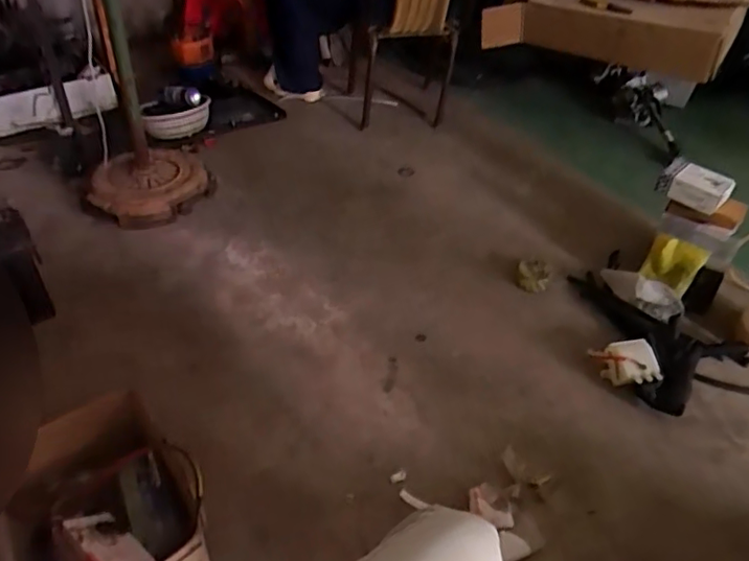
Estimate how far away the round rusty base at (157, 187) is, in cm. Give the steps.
Opposite edges: (85, 203), (213, 176)
Actual span ≈ 38.8 cm
Apparent span = √((213 - 85)² + (203 - 176)²) = 131 px
Focal length ≈ 600 px
Depth = focal length · actual span / apparent span = 600 · 38.8 / 131 = 177.7 cm
